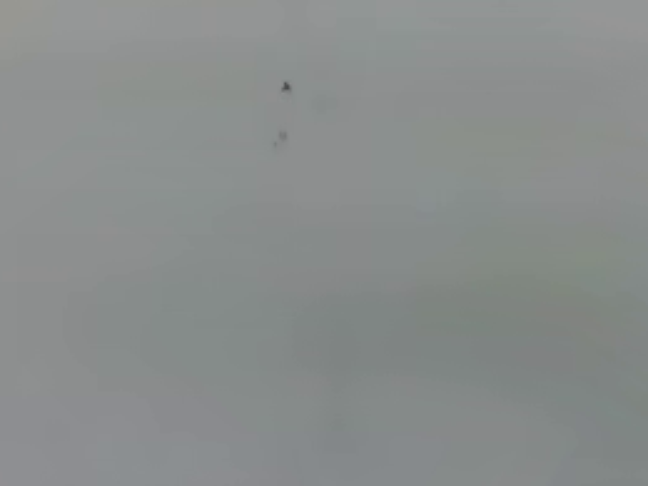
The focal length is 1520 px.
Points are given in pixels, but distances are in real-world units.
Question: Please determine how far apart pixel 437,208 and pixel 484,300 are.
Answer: I get 0.040 metres.

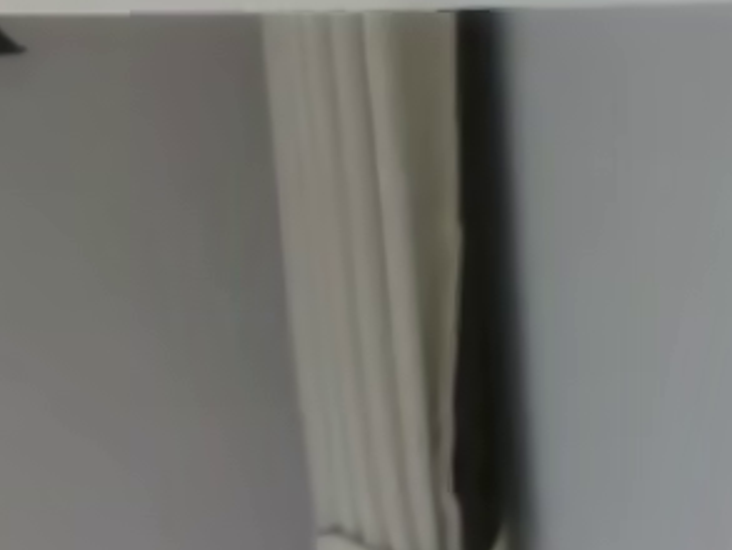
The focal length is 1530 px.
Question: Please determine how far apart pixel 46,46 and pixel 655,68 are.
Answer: I get 0.767 metres.

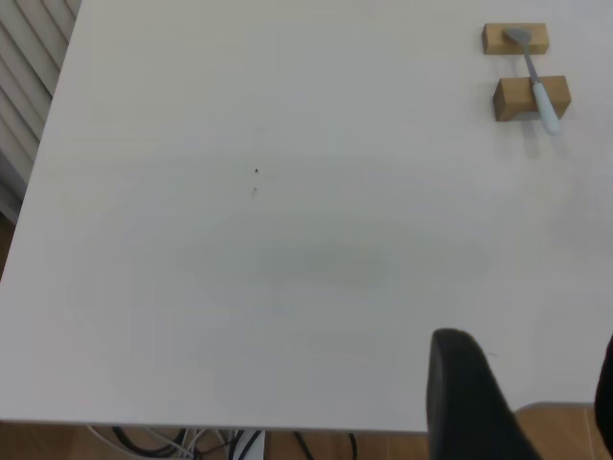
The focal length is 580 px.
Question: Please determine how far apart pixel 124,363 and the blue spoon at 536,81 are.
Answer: I get 0.442 metres.

